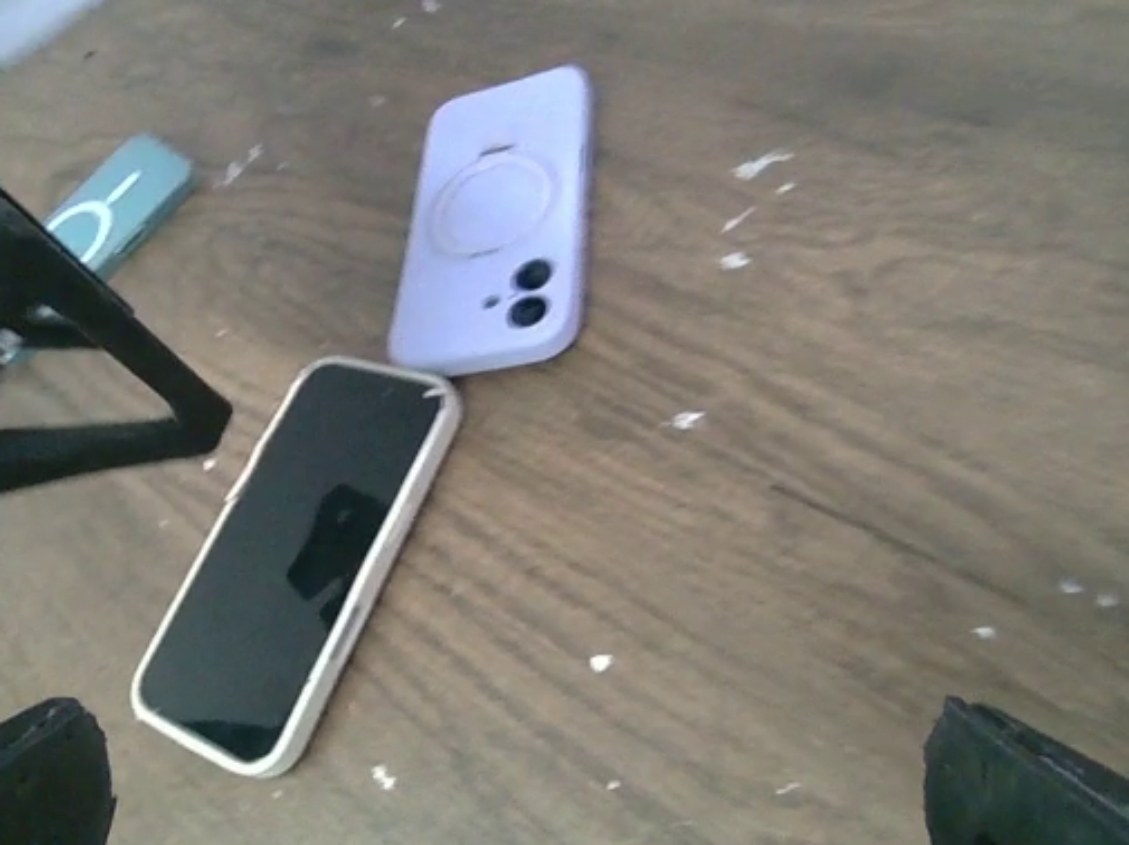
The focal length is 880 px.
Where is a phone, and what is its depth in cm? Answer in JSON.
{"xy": [267, 618], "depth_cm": 30.3}
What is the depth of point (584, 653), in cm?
26.8
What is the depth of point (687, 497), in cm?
28.0
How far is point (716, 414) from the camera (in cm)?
29.0
